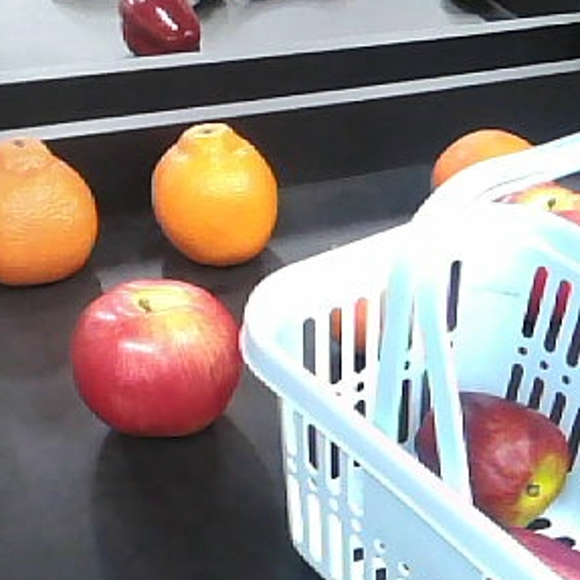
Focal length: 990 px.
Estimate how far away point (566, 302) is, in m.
0.565
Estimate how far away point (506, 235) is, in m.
0.532
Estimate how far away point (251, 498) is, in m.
0.562
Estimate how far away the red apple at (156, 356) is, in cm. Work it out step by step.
Actual size ~ 9.1 cm
Edges: (156, 279), (156, 435)
Apparent size = 435 - 279 = 156 px
Distance from the camera = focal length * actual size / apparent size = 990 * 9.1 / 156 = 57.8 cm
